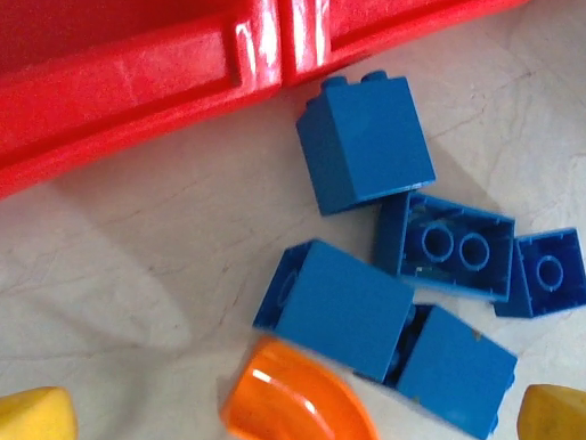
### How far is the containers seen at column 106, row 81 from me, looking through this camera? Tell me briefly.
116 mm from the camera.

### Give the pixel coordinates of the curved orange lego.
column 316, row 434

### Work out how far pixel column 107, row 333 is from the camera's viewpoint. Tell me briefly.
143 mm.

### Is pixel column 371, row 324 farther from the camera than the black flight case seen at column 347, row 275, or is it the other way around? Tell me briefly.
This image doesn't seem to have a black flight case in it.

